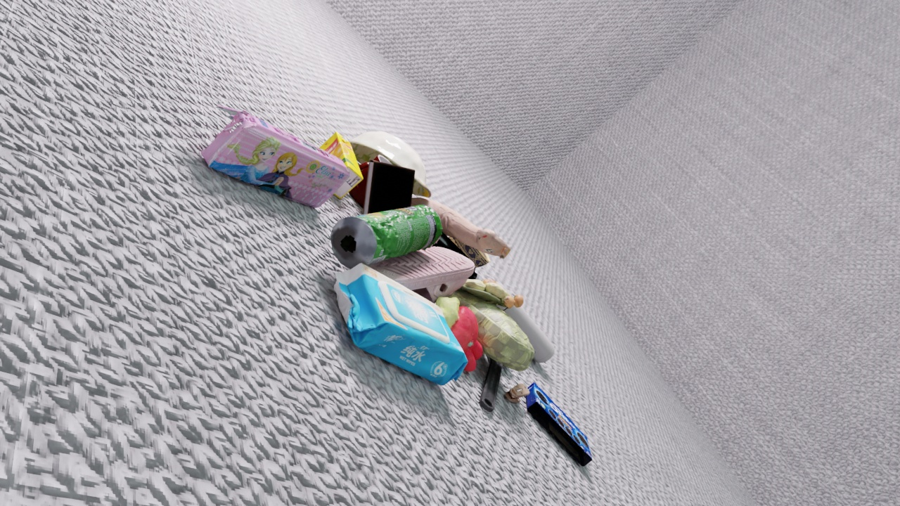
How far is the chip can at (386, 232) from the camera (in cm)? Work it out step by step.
Edge pixels: (331, 245), (441, 225)
Real span across the line of sight ≈ 16.2 cm
Span in the image = sqrt((441 - 331)^2 + (245 - 225)^2) = 112 px
Focal length ≈ 650 px
Depth = focal length * real span / span in the image = 650 * 16.2 / 112 = 94.0 cm
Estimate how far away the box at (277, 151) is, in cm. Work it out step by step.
Edge pixels: (216, 136), (337, 191)
Real span across the line of sight ≈ 18.6 cm
Span in the image = sqrt((337 - 216)^2 + (191 - 136)^2) = 133 px
Depth = focal length * real span / span in the image = 650 * 18.6 / 133 = 90.9 cm
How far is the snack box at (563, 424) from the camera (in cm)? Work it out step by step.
Edge pixels: (528, 393), (591, 459)
Real span across the line of sight ≈ 16.5 cm
Span in the image = sqrt((591 - 528)^2 + (459 - 393)^2) = 91 px
Depth = focal length * real span / span in the image = 650 * 16.5 / 91 = 117.9 cm
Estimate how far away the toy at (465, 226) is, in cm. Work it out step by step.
Edge pixels: (411, 201), (508, 254)
Real span across the line of sight ≈ 22.6 cm
Span in the image = sqrt((508 - 411)^2 + (254 - 201)^2) = 111 px
Depth = focal length * real span / span in the image = 650 * 22.6 / 111 = 132.3 cm
